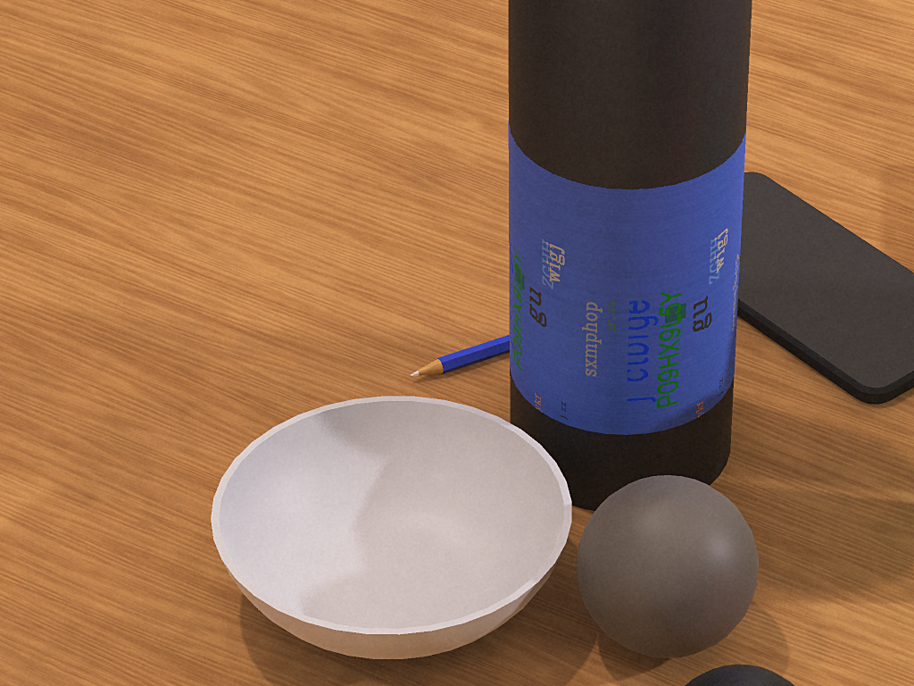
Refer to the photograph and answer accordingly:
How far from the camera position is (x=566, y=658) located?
124.7 cm

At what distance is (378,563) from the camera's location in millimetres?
1284

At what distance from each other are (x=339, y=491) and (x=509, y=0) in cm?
21.2

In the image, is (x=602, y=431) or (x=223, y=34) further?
(x=223, y=34)

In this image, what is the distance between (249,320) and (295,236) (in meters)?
0.061

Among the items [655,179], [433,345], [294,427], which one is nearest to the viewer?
[655,179]

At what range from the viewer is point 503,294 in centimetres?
142.1

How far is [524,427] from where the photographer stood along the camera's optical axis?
131.3cm

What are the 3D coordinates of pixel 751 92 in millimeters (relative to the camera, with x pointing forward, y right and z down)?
(1536, 134, -114)

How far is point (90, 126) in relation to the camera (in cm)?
152.2

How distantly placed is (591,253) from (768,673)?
17.3cm

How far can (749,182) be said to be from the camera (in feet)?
4.814

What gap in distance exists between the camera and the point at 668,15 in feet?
3.838

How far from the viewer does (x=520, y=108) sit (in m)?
1.223

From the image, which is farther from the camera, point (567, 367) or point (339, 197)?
point (339, 197)

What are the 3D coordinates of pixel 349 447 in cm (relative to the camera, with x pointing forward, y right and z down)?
(130.4, -4.2, 4.1)

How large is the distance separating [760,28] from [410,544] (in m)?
0.397

